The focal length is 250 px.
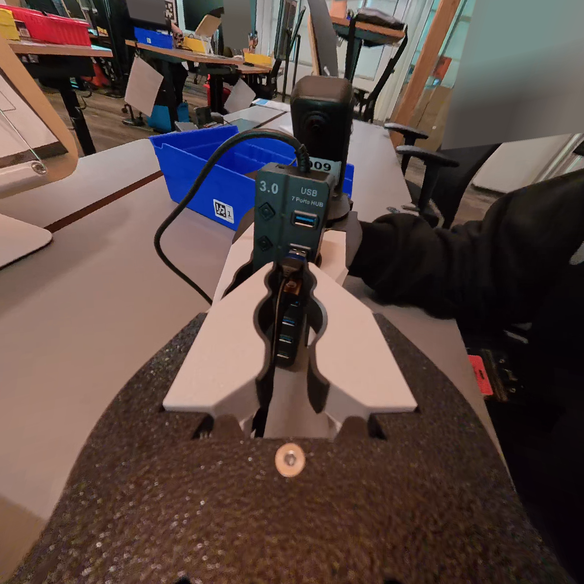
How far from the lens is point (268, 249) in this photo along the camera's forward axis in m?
0.163

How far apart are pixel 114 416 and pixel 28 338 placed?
272 mm

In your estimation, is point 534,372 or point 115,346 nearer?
point 115,346

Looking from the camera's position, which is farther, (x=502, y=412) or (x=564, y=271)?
(x=502, y=412)

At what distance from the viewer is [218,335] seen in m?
0.086

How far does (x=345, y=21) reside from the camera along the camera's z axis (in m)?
2.027

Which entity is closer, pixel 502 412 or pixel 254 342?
pixel 254 342

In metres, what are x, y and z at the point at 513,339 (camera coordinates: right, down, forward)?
(0.294, 0.063, 0.326)

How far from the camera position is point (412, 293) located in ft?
1.072

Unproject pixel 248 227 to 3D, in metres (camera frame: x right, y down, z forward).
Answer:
(-0.037, -0.054, 0.206)

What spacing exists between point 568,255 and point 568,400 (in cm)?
15.2

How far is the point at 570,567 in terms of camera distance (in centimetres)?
19.6

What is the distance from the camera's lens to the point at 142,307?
28.1cm

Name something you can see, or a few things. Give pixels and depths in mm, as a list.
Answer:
- hub [289, 221]: 147 mm
- USB plug [293, 264]: 143 mm
- tabletop [95, 300]: 277 mm

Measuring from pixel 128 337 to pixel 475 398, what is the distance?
37.2 cm

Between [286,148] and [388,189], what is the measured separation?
1.158 feet

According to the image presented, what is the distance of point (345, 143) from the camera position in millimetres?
192

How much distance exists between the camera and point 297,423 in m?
0.219
